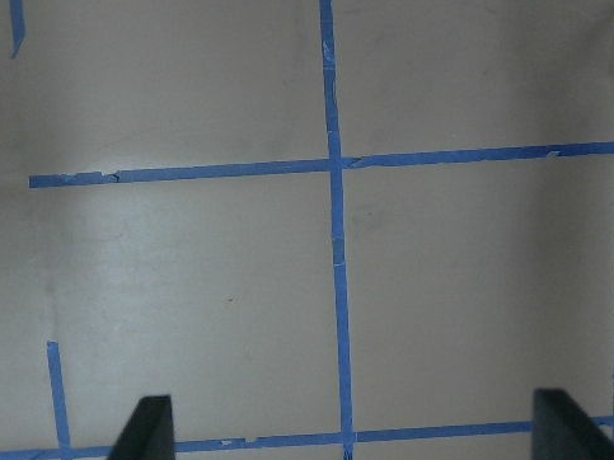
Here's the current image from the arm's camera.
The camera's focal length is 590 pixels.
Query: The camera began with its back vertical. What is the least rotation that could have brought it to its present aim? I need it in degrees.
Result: 78 deg.
